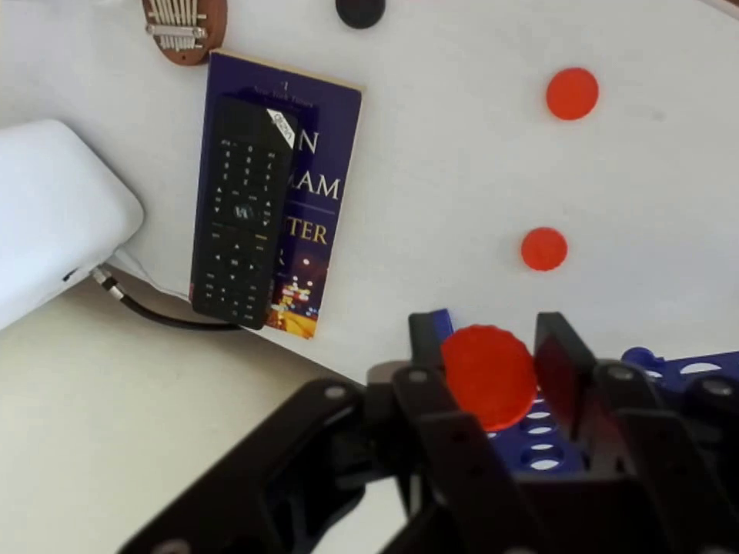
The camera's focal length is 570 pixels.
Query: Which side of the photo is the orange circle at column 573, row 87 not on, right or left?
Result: left
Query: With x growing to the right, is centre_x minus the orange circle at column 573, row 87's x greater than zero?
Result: no
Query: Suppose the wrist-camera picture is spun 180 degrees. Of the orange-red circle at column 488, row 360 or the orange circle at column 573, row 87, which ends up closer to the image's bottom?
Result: the orange circle
